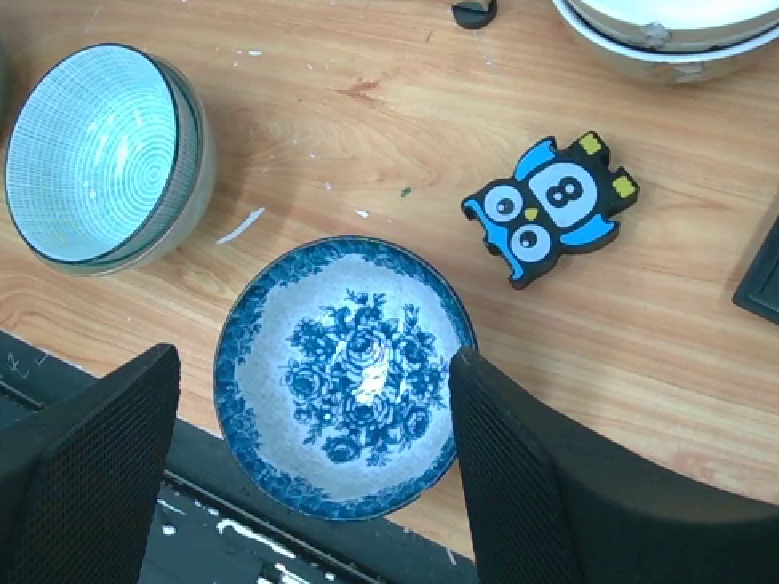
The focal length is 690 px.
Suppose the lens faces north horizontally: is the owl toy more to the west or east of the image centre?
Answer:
East
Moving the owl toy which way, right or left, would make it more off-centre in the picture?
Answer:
Right
